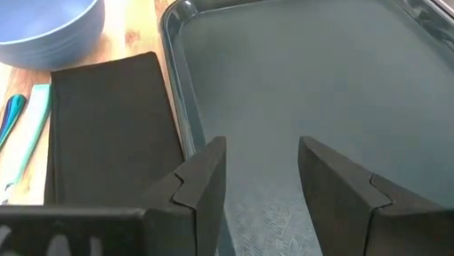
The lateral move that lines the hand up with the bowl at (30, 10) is 27.3 centimeters to the left.
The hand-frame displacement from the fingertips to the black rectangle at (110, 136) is 13.4 centimeters to the left, 8.0 centimeters down and 16.0 centimeters forward.
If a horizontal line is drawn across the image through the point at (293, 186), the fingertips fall above it.
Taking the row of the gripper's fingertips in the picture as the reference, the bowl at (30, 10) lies above it.
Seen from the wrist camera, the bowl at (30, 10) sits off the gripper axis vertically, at 3.2 centimeters up.
